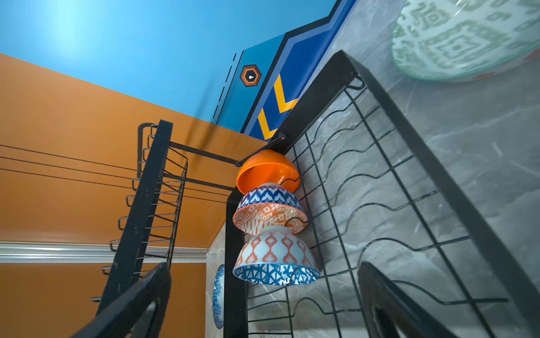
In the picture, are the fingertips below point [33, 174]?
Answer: Yep.
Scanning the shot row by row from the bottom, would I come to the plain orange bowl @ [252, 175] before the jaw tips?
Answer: Nope.
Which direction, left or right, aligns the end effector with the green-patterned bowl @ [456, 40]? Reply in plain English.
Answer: Relative to my fingers, the green-patterned bowl @ [456, 40] is on my right.
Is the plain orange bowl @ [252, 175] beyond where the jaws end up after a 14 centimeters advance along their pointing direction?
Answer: yep
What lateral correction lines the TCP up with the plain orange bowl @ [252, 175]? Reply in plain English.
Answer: To line the gripper up with the plain orange bowl @ [252, 175], it needs to move 1.8 centimeters to the left.
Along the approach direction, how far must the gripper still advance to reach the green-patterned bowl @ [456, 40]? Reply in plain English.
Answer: The remaining forward travel before the fingers are even with the green-patterned bowl @ [456, 40] is 14.6 centimeters.
